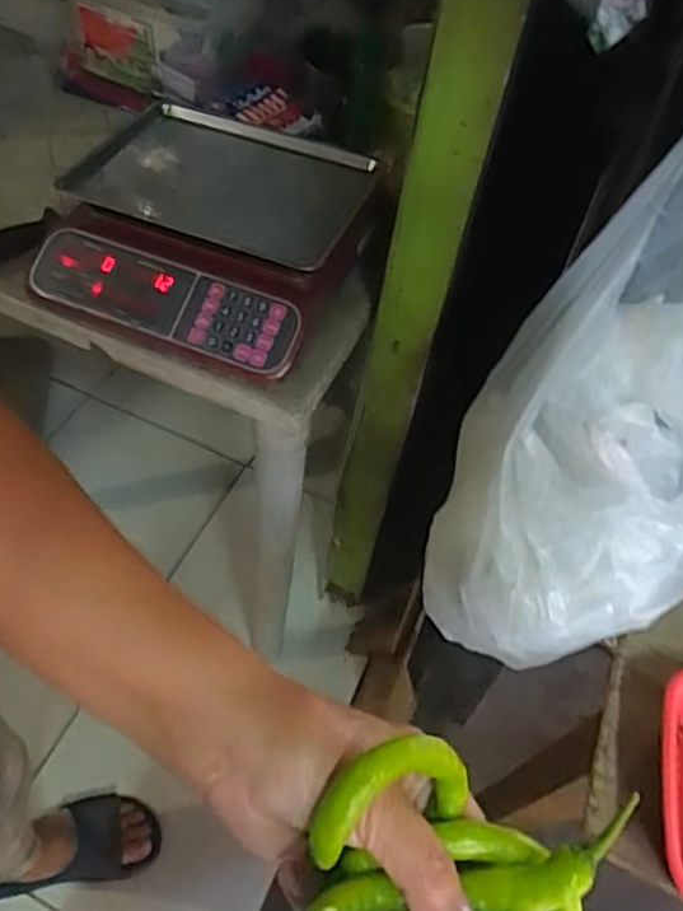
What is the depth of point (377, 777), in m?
0.269
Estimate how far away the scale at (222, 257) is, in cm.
86.4
